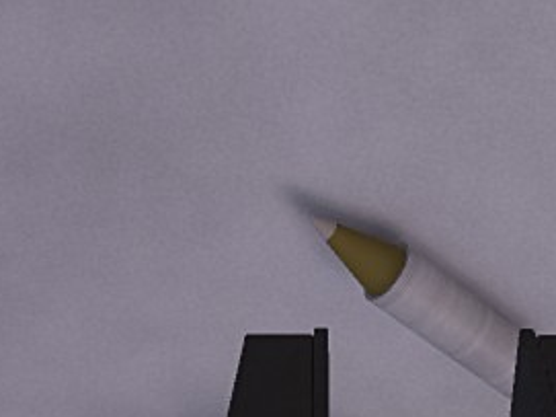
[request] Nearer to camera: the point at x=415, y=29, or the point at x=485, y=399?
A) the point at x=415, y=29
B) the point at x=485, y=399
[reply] A
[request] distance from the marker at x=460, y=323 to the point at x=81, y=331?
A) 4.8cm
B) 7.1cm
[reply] B
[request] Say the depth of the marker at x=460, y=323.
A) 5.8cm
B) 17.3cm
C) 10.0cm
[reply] B
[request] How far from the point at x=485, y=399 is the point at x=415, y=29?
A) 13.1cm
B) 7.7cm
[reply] B
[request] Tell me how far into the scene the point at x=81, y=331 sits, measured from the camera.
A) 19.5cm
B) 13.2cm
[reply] A
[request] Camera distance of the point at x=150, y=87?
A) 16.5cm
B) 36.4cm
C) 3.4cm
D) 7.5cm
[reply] A
